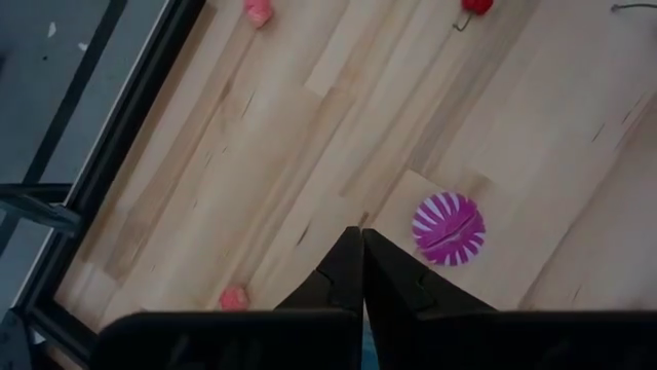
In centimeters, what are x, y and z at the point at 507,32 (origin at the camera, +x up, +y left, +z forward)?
(13.1, -14.8, 27.6)

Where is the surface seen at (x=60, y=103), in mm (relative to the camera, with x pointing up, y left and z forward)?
(359, 1140, 1384)

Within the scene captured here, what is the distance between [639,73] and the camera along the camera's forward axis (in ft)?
0.846

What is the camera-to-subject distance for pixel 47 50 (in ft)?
4.595

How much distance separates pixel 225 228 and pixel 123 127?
144 mm

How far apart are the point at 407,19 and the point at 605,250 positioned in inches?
9.88

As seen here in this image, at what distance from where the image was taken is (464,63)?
282 millimetres

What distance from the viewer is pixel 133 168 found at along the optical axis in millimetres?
342

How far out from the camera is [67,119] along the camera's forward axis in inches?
54.15

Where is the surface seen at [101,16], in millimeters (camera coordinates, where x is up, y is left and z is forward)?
(710, 951, 1360)

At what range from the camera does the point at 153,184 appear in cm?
33.7

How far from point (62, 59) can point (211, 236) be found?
1586 mm

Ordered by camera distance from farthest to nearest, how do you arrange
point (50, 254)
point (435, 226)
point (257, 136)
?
1. point (50, 254)
2. point (257, 136)
3. point (435, 226)

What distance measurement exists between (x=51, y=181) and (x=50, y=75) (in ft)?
1.476

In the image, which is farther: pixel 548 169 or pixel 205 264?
pixel 205 264

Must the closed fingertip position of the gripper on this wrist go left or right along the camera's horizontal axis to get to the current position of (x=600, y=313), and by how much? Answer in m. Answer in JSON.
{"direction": "right", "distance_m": 0.019}

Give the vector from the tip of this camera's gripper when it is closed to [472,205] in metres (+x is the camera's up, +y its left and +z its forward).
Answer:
(0.006, -0.100, 0.147)

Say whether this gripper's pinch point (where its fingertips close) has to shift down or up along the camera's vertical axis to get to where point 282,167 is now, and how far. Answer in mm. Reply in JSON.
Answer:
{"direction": "up", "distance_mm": 39}

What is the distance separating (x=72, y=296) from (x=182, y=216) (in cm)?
15.9

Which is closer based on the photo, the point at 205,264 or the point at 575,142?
the point at 575,142

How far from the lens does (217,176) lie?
0.324 m

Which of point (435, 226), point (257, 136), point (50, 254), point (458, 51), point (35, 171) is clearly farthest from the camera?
point (35, 171)

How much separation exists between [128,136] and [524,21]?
1.251 ft

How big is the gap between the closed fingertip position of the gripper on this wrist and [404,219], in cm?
18.9

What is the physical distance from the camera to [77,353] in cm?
33.5

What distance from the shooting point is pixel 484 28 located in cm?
28.0

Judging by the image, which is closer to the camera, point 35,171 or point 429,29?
point 429,29
